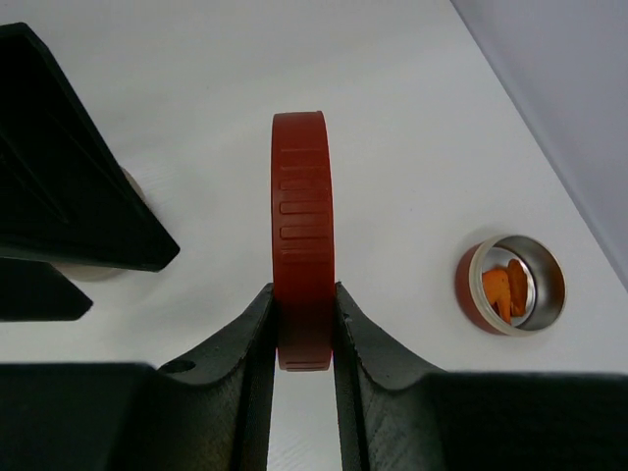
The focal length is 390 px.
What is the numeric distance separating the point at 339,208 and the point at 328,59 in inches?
8.26

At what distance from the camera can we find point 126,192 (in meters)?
0.128

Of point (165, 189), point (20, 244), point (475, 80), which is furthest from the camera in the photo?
point (475, 80)

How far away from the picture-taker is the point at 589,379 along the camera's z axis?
3.4 centimetres

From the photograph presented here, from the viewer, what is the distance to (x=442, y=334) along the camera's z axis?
0.446 meters

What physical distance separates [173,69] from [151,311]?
0.948ft

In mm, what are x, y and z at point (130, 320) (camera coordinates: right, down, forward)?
(-184, 82, 385)

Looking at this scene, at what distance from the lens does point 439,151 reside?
1.670ft

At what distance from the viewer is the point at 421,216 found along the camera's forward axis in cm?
47.9

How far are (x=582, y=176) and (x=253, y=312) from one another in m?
0.578

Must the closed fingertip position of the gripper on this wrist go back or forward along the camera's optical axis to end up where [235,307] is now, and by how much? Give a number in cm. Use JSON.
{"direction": "forward", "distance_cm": 25.9}

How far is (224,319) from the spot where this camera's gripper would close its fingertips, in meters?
0.277

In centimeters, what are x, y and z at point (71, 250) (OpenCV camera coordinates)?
(-7.1, 0.3, 11.2)

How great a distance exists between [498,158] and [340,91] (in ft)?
0.776

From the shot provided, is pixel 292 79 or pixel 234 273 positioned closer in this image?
pixel 234 273

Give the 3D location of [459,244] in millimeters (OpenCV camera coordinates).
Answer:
(183, 7, 480)

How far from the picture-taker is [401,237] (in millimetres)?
467

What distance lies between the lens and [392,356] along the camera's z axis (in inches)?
3.21

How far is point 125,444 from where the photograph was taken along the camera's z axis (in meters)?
0.033

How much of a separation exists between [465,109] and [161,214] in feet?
1.397

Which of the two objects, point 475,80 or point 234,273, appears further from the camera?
point 475,80

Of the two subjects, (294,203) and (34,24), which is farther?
(34,24)

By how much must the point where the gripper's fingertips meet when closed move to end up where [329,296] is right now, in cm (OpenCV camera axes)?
(0.9, -0.1, -2.1)

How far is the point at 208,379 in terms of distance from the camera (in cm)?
6.5

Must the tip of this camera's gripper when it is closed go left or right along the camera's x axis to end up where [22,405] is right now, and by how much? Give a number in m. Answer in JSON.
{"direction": "left", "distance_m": 0.021}

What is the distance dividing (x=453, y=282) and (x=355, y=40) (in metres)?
0.350

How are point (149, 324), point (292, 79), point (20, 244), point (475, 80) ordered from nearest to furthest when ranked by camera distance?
point (20, 244)
point (149, 324)
point (292, 79)
point (475, 80)
